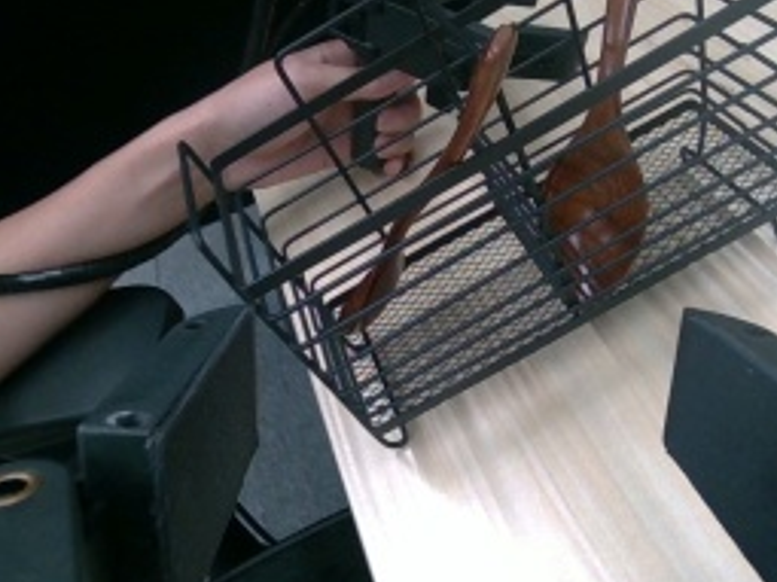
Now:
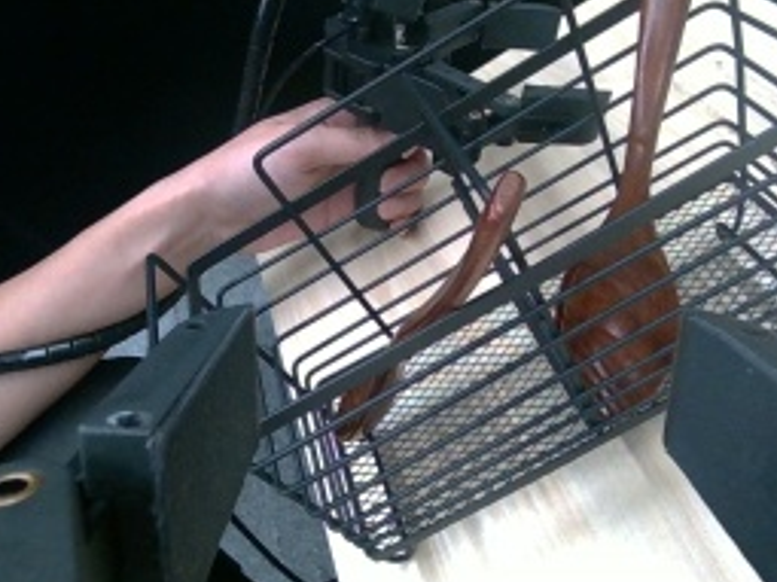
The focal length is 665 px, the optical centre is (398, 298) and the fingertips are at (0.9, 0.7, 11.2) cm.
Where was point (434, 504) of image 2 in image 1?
[427, 395]
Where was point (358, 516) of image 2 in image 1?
[359, 404]
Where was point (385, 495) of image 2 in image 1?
[384, 389]
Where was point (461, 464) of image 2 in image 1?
[450, 357]
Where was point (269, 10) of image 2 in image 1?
out of view
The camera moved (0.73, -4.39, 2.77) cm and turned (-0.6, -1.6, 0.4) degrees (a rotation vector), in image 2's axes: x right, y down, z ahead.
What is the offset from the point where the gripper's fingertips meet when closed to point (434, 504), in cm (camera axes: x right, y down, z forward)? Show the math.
Match in image 1: (427, 395)
Lens distortion: small
With the camera's turn undone = (427, 395) rotated by (0.6, 1.6, -0.4) degrees = (446, 388)
Shift in y = 388 - 504 = -116 px
Pixels from centre = 388 - 298 = 90 px
Depth = (focal length * move down - pixels from centre * move ahead) / shift = (665 * (-4.39) - 90 * 2.77) / (-116) = (-2919.35 - 249.3) / (-116) = -3168.65 / (-116) = 27.3 cm
Right of the camera = (x - centre x) * depth / focal length = (434 - 398) * 27.3 / 665 = 1.5 cm
Down from the camera = (y - centre y) * depth / focal length = (504 - 298) * 27.3 / 665 = 8.5 cm
Offset = (right, down, depth) - fingertips = (1.5, 8.5, 27.3) - (0.9, 0.7, 11.2) = (0.6, 7.8, 16.1) cm
Between the fingers? no
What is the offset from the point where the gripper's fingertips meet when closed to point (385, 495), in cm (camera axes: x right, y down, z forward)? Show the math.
Match in image 1: (384, 389)
Lens distortion: small
With the camera's turn undone = (384, 389) rotated by (0.6, 1.6, -0.4) degrees = (403, 382)
Shift in y = 382 - 495 = -113 px
Pixels from centre = 382 - 298 = 84 px
Depth = (focal length * move down - pixels from centre * move ahead) / shift = (665 * (-4.39) - 84 * 2.77) / (-113) = (-2919.35 - 232.68) / (-113) = -3152.03 / (-113) = 27.9 cm
Right of the camera = (x - centre x) * depth / focal length = (385 - 398) * 27.9 / 665 = -0.5 cm
Down from the camera = (y - centre y) * depth / focal length = (495 - 298) * 27.9 / 665 = 8.3 cm
Offset = (right, down, depth) - fingertips = (-0.5, 8.3, 27.9) - (0.9, 0.7, 11.2) = (-1.4, 7.6, 16.7) cm
Between the fingers? no
